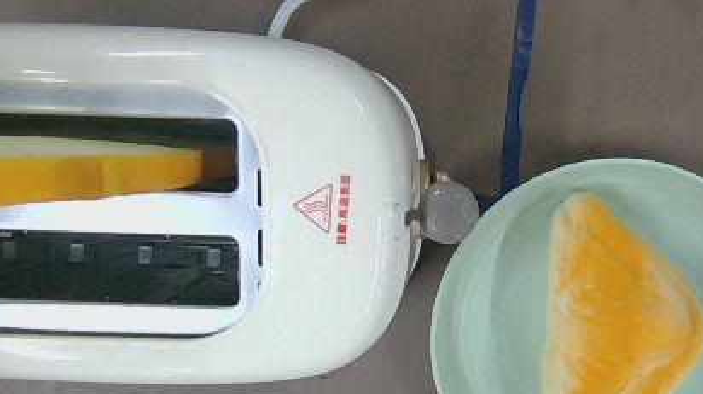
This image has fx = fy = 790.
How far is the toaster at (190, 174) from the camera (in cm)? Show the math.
Physical span ≈ 12.7 cm
Edge pixels: (190, 31), (190, 382)
Span in the image = 382 - 31 = 351 px
Depth = focal length × physical span / span in the image = 790 × 12.7 / 351 = 28.6 cm
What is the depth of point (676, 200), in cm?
42.9
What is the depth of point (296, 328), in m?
0.289
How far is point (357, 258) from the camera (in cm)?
28.5
